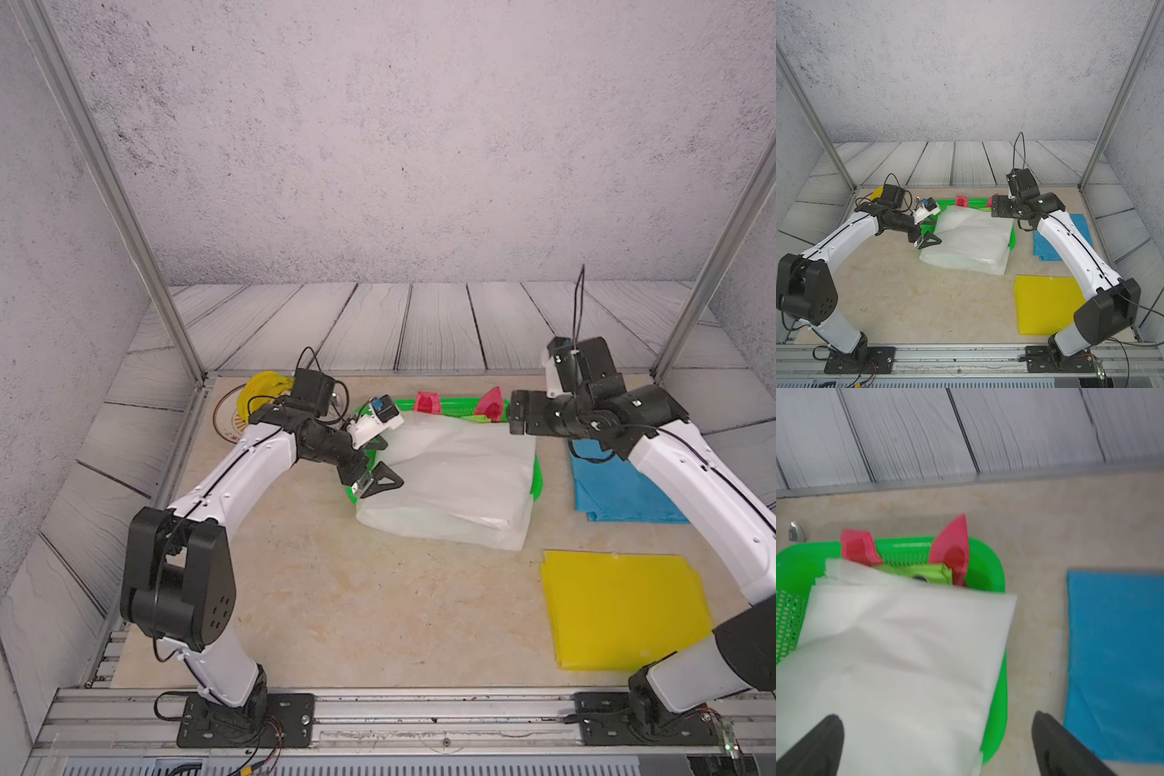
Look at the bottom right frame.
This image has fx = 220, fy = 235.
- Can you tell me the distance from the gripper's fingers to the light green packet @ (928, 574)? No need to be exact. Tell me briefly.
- The gap is 23 cm.
